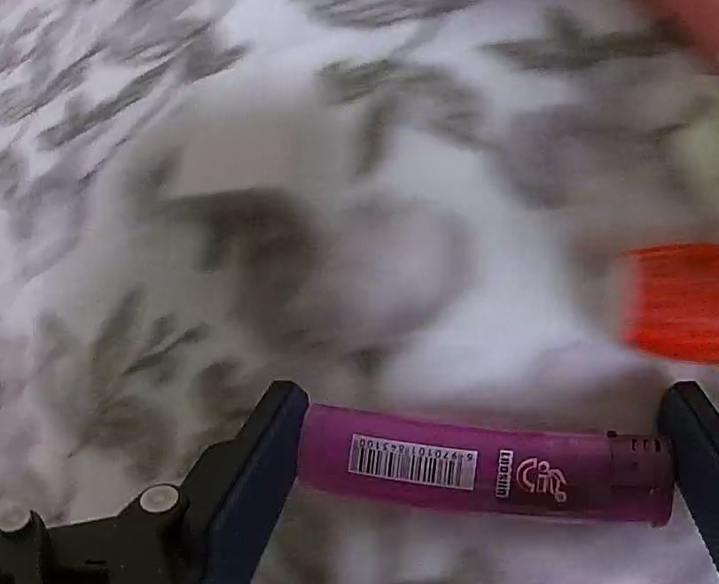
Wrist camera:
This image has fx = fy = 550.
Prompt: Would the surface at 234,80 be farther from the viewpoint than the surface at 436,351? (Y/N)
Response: Y.

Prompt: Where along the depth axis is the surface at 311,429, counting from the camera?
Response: 4.5 inches or so.

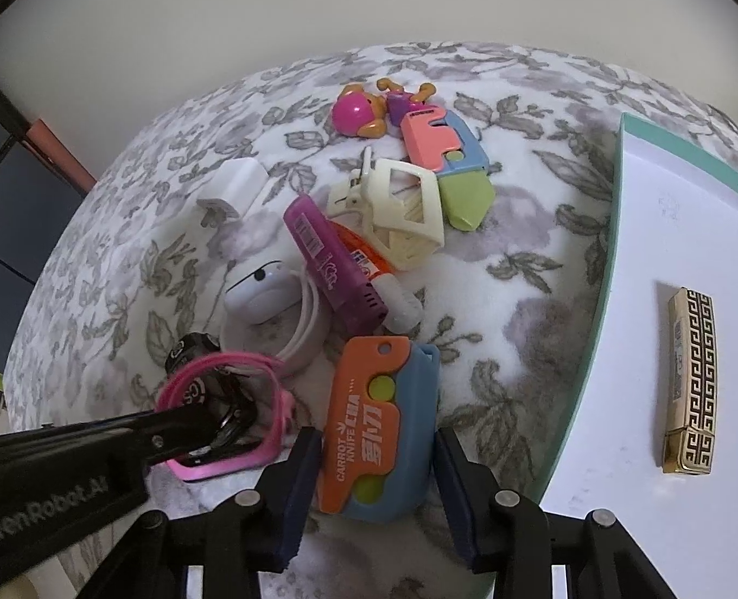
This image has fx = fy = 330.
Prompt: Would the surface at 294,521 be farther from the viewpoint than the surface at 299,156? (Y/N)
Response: N.

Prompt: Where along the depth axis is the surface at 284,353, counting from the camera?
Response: 5.6 inches or so.

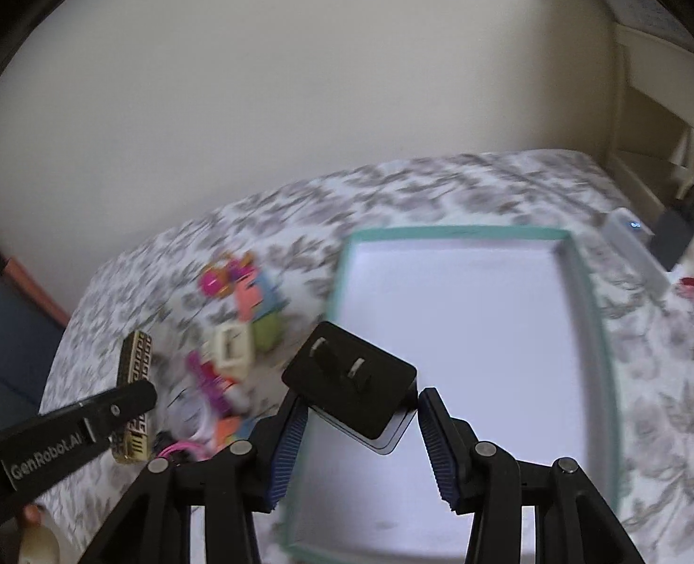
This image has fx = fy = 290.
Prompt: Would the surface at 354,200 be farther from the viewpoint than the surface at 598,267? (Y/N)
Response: Y.

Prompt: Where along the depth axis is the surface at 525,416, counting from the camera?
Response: 6.6 inches or so.

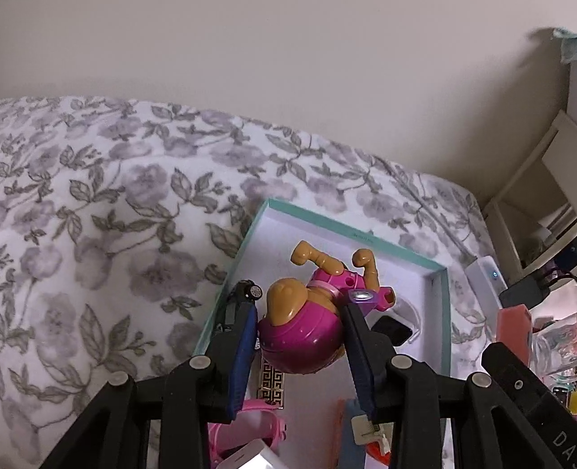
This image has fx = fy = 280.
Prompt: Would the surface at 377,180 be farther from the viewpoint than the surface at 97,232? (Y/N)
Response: Y.

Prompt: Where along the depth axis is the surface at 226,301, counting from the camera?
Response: 8.7 inches or so.

